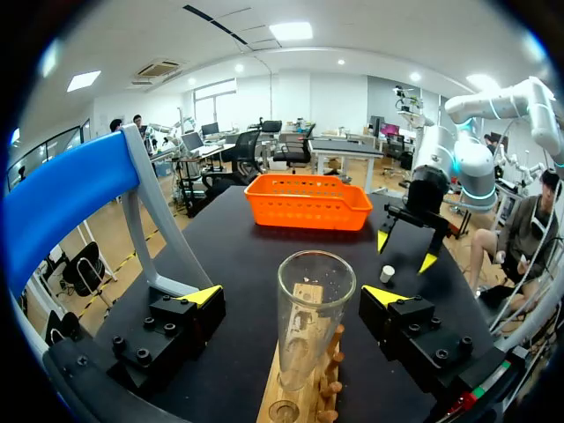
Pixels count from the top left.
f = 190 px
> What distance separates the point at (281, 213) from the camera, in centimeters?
42.5
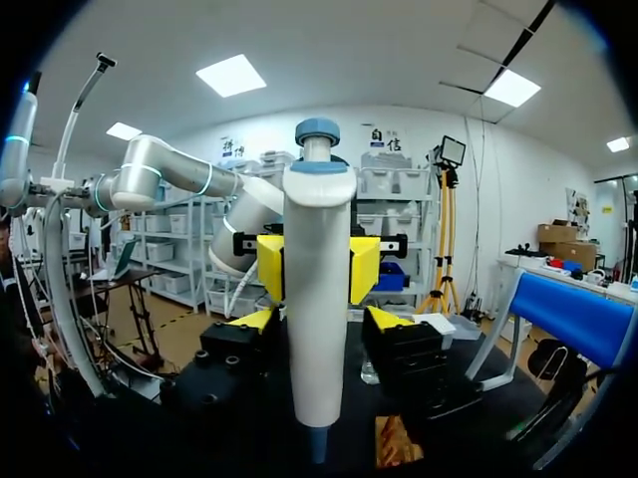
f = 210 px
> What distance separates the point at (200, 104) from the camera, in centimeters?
201.1
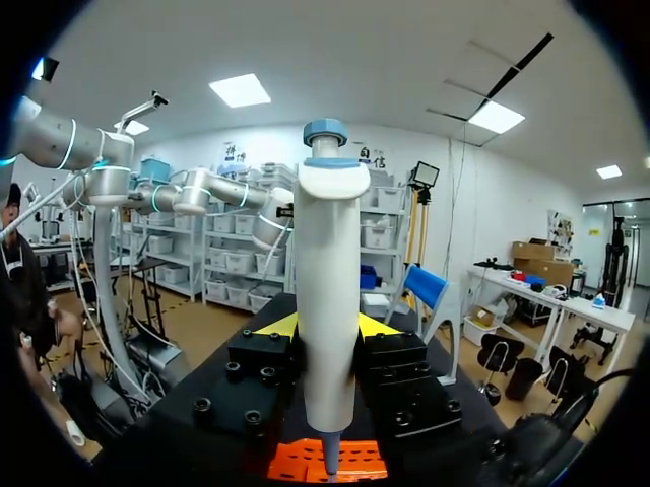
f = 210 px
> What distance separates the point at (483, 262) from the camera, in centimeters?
212.7
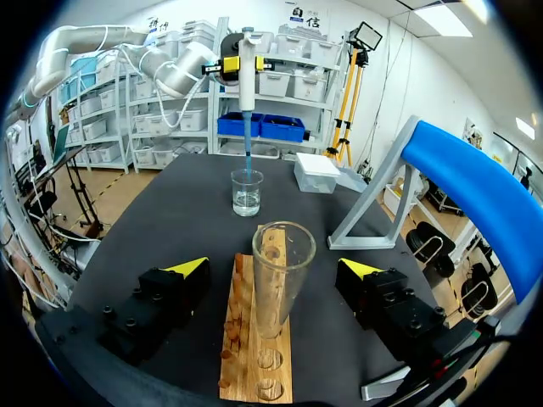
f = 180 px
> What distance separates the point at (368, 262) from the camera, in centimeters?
29.9
